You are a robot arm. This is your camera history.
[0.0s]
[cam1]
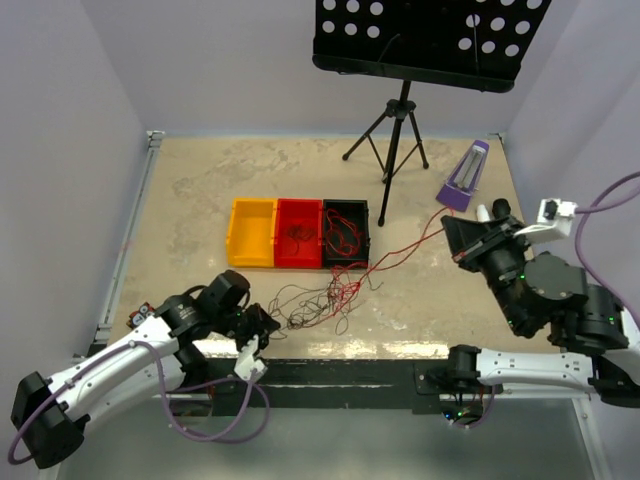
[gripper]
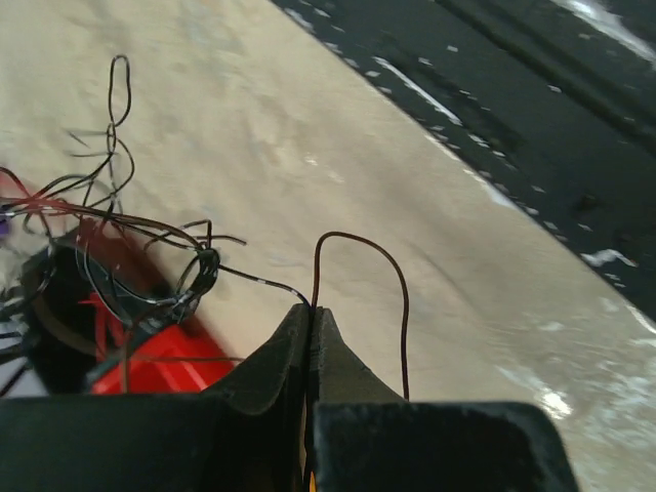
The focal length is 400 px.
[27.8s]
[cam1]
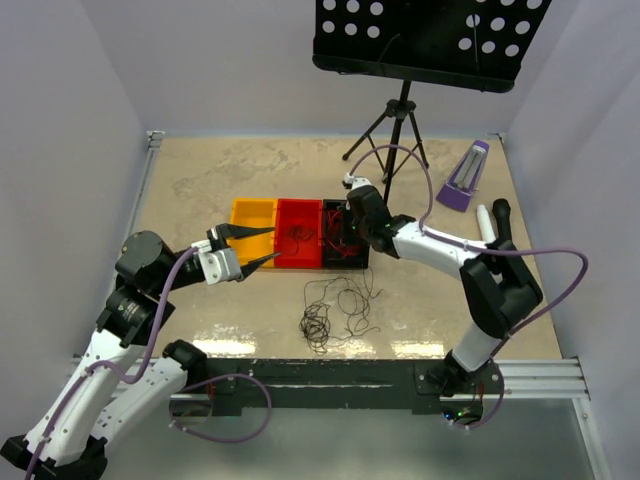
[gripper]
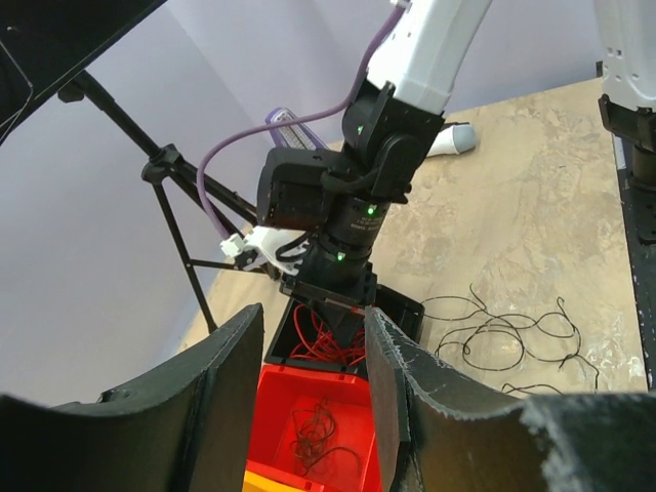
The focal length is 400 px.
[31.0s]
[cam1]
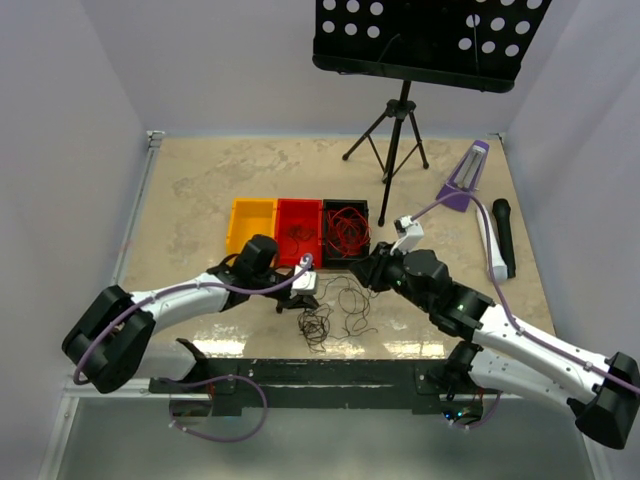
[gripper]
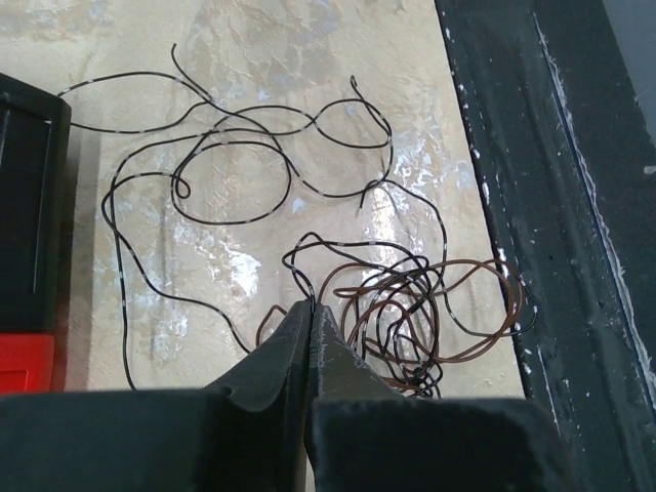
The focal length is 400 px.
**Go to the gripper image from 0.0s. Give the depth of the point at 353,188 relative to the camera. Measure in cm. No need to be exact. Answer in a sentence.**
Along the camera's viewing axis, the point at 353,188 is 20 centimeters out.

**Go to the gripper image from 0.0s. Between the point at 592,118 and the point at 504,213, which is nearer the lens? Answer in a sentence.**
Checking the point at 504,213 against the point at 592,118, the one with less depth is the point at 592,118.

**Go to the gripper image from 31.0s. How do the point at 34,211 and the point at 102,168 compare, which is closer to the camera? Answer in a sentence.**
Of the point at 34,211 and the point at 102,168, nearest the camera position is the point at 34,211.

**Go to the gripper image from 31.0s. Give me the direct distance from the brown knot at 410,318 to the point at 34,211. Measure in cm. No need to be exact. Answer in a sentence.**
The 3D distance between the brown knot at 410,318 and the point at 34,211 comes to 19 centimeters.

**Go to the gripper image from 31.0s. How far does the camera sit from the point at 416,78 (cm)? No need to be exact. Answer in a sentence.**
The distance between the lens and the point at 416,78 is 26 centimeters.

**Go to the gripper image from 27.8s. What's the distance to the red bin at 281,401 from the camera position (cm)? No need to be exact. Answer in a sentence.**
The estimated depth of the red bin at 281,401 from the camera is 52 centimeters.

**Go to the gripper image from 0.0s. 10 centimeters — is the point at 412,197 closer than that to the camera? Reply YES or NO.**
NO

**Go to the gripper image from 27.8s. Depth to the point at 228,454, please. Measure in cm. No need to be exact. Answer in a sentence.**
As far as I can tell, the point at 228,454 is 10 centimeters from the camera.

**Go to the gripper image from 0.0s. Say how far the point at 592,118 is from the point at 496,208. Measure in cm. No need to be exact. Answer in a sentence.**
The estimated distance from the point at 496,208 to the point at 592,118 is 5 centimeters.

